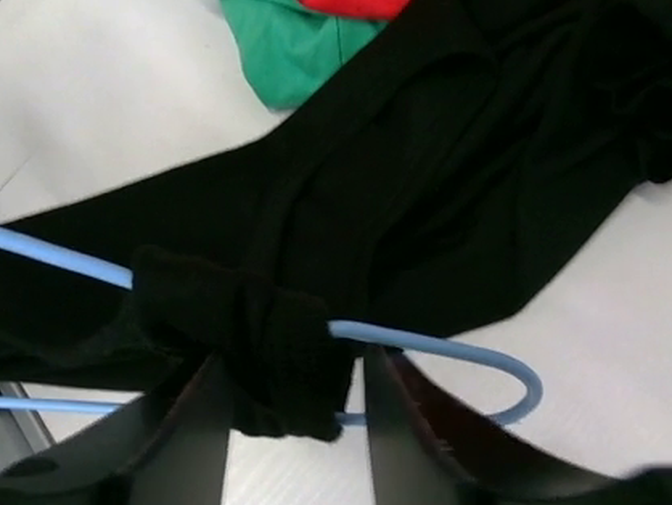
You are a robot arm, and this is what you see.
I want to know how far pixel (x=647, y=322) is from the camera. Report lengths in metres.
About 0.269 metres
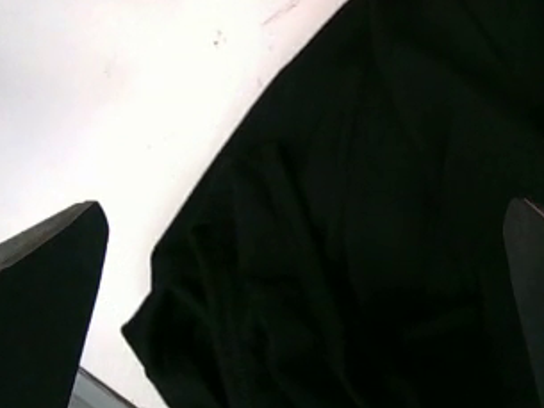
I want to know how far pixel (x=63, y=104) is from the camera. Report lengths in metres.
About 0.441 metres
